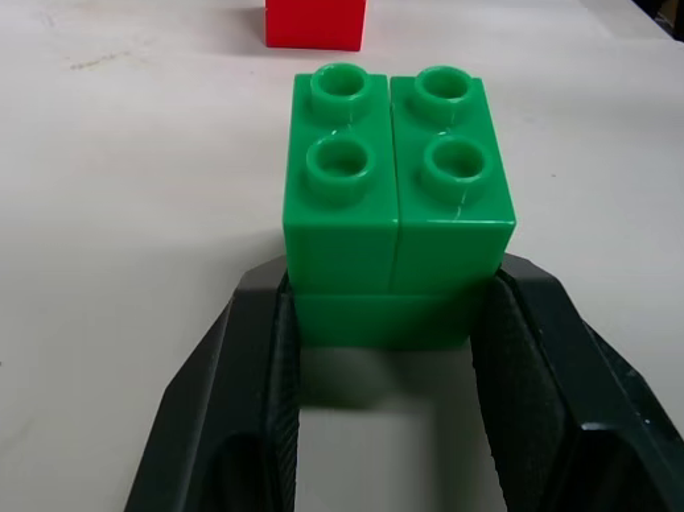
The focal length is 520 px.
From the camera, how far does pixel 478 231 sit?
0.074 m

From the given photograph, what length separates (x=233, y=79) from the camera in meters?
0.155

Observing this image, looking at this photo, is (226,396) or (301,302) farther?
(301,302)

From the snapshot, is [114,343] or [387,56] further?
[387,56]

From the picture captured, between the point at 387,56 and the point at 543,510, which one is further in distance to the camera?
the point at 387,56

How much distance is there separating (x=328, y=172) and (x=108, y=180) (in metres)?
0.065

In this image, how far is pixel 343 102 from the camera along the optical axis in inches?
3.29

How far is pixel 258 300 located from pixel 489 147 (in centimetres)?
4.4

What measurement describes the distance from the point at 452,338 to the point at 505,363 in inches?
0.53

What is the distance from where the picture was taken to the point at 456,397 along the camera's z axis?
0.087m

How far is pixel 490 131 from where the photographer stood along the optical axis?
0.087 meters

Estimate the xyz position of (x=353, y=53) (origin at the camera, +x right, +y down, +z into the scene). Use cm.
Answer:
(0.4, -6.8, 17.2)

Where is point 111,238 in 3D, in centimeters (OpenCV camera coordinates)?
(-4.9, -0.4, 10.9)

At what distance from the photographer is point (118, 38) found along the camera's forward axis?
16.3cm

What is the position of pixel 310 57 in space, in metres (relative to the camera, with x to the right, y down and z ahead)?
(-0.010, -0.065, 0.167)

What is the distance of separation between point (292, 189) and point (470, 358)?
4.4cm

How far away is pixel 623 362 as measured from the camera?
0.067 m

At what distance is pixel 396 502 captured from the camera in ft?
0.261

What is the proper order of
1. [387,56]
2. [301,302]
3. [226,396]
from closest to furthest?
1. [226,396]
2. [301,302]
3. [387,56]

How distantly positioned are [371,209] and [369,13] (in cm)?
14.3

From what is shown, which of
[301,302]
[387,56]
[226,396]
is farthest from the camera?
[387,56]

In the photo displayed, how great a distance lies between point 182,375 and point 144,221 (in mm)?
52

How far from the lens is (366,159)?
7.7 cm
